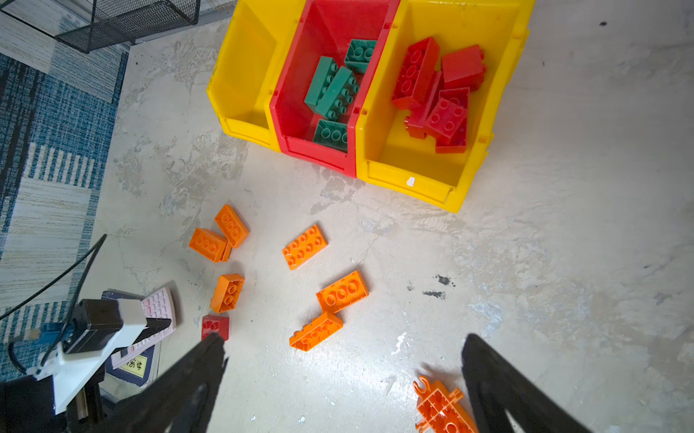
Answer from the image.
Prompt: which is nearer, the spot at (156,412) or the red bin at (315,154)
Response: The spot at (156,412)

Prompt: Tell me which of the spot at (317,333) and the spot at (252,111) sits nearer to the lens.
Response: The spot at (317,333)

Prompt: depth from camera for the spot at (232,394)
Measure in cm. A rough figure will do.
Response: 36 centimetres

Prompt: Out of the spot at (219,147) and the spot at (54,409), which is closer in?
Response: The spot at (54,409)

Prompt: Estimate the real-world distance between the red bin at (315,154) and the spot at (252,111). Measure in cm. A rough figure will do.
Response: 17 centimetres

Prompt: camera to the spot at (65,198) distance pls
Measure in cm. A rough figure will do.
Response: 56 centimetres

